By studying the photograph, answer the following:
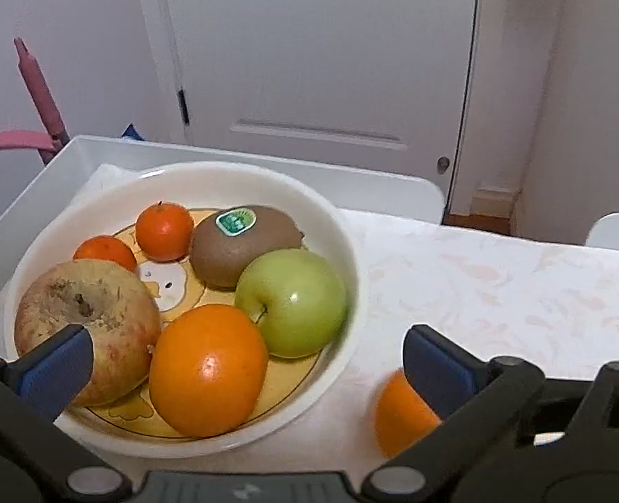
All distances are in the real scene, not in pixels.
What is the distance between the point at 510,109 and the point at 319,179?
3.346 ft

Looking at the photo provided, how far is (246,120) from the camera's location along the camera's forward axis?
1.393 metres

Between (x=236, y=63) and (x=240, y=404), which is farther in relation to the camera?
(x=236, y=63)

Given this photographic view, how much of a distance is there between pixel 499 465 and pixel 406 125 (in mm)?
1291

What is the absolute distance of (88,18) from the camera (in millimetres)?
982

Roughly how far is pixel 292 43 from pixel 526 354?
42.85 inches

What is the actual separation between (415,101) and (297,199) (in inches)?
39.66

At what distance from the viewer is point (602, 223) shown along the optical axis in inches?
11.81

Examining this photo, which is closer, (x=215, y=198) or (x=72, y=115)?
(x=215, y=198)

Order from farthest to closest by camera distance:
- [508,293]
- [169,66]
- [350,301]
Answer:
1. [169,66]
2. [508,293]
3. [350,301]

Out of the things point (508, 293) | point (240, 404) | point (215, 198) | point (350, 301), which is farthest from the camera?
point (215, 198)

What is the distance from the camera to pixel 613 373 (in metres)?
0.084

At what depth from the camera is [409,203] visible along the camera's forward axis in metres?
0.329

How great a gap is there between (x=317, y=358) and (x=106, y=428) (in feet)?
0.362

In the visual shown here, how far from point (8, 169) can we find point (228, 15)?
25.68 inches

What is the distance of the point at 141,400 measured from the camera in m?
0.247

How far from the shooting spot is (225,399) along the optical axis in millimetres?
204

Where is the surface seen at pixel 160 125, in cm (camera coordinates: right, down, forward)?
(-42.4, -36.1, 141.2)

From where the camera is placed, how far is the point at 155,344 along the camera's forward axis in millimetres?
213

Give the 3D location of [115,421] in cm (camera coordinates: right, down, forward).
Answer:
(-9.5, 8.7, 23.7)

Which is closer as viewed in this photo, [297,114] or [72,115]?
[72,115]

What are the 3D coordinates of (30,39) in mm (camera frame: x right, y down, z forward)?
(-531, -406, 829)

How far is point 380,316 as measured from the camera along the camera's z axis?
0.292 metres
